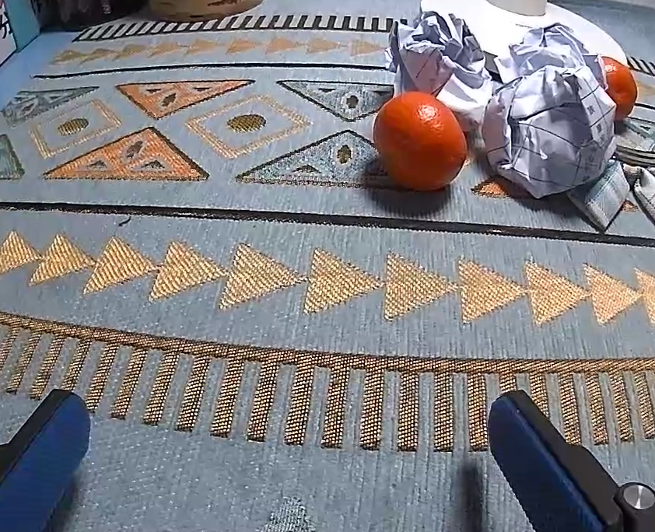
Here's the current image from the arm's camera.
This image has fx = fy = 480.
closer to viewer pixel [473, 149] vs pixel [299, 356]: Pixel [299, 356]
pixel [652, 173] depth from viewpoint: 0.193 m
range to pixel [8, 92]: 0.265 m
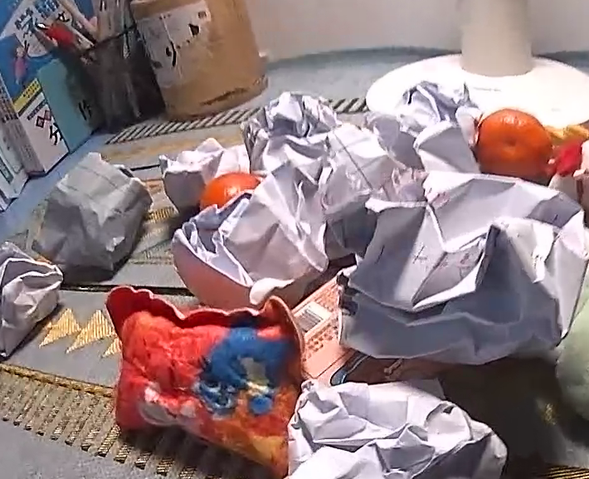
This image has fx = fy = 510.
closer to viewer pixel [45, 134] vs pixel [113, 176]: Pixel [113, 176]
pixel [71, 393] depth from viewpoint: 0.210 m
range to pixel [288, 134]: 0.251 m
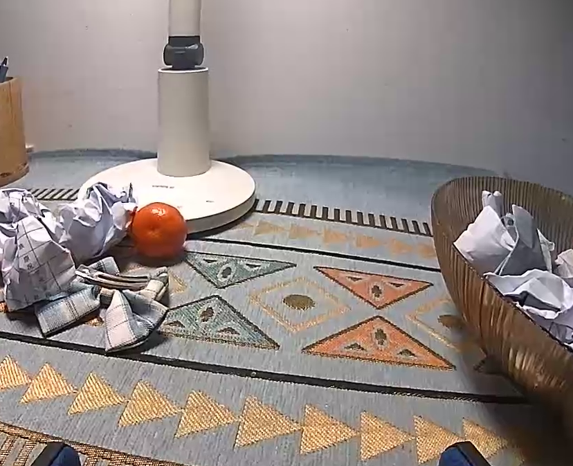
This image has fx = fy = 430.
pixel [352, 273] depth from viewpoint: 0.297 m
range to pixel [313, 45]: 0.409 m
